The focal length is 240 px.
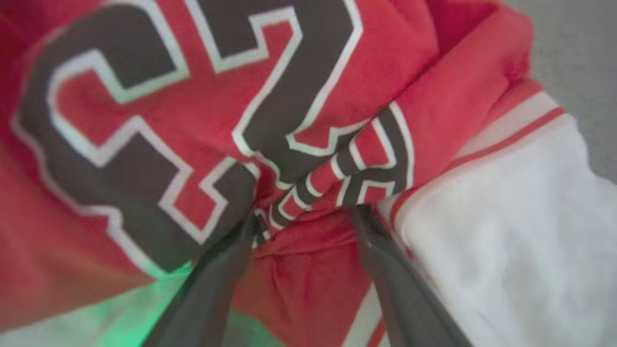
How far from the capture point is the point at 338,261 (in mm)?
115

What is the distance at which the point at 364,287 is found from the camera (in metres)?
0.112

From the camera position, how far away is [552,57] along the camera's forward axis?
159 mm

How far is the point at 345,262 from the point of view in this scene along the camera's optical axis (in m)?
0.115

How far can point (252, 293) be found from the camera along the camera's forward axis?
11.6 cm

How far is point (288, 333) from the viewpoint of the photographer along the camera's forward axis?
4.44 inches

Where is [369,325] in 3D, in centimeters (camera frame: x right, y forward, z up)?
(2.9, 11.1, -7.5)

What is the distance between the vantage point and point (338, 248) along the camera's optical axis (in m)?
0.115

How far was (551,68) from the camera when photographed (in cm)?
15.6

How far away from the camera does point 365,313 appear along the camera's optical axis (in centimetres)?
11.3

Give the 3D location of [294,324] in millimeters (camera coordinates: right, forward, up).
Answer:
(-6, 112, -76)

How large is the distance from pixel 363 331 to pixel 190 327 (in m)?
0.088

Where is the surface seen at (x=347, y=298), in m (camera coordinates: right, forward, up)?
(0.019, 0.112, -0.063)
